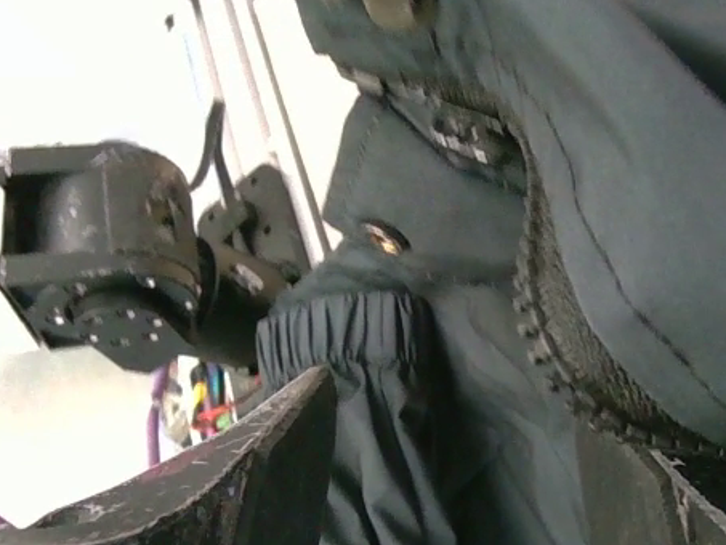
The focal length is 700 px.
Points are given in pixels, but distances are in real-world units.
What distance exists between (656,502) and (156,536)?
5.7 cm

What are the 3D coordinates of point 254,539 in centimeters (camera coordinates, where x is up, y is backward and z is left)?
(-3.5, -9.2, 1.4)

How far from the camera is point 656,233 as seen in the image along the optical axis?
0.244 ft

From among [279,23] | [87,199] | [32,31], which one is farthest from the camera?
[32,31]

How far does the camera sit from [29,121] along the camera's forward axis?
66.1 centimetres

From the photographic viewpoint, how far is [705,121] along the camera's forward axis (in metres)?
0.072

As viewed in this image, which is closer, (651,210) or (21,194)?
(651,210)

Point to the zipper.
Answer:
(536, 318)

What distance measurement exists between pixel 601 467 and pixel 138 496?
2.86 inches

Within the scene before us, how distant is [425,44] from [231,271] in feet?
0.915

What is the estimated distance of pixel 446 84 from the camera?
0.326ft

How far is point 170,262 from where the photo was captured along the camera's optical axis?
12.00 inches

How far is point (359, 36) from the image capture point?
3.85 inches

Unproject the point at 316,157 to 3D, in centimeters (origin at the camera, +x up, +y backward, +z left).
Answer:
(7.0, -43.7, 2.6)

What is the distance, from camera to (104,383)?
50.6 centimetres

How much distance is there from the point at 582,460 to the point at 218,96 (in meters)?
0.443

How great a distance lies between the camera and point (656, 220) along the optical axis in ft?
0.243

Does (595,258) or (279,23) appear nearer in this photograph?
(595,258)
